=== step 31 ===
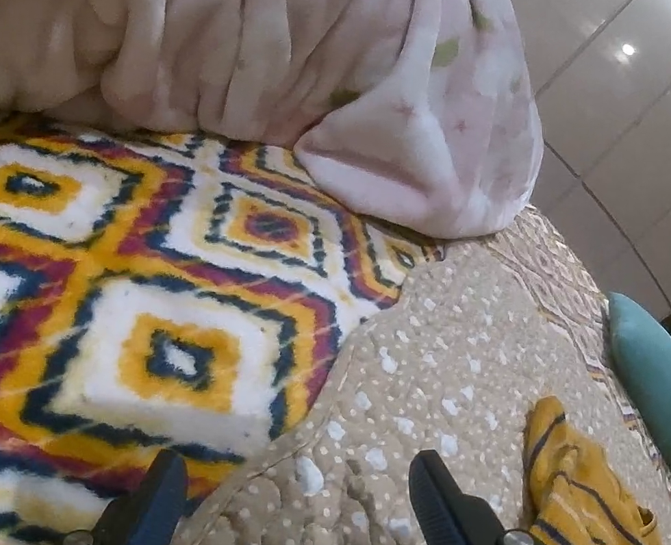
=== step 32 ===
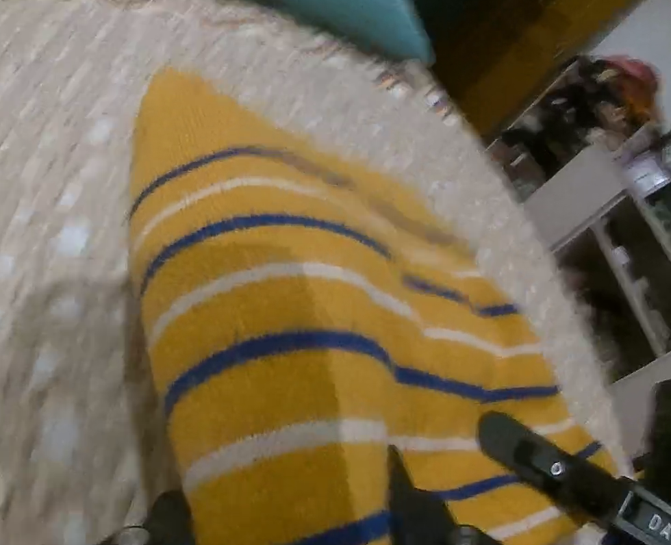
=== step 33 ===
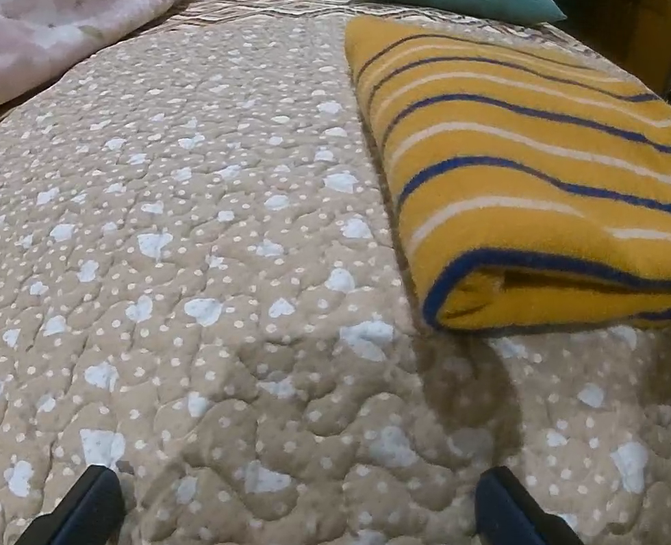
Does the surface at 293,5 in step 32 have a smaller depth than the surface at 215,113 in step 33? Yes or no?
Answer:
no
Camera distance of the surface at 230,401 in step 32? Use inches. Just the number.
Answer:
3.6
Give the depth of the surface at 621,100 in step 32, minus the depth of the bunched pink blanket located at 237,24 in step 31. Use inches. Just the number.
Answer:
53.8
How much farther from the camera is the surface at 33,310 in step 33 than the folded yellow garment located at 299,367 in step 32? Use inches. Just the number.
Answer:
2.0
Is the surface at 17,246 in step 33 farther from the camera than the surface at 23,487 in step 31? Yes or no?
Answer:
yes
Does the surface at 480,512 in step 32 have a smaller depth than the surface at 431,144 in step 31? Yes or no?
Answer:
yes
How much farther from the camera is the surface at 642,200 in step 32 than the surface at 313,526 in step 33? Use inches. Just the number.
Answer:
47.0
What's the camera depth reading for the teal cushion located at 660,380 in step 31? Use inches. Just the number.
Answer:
24.9
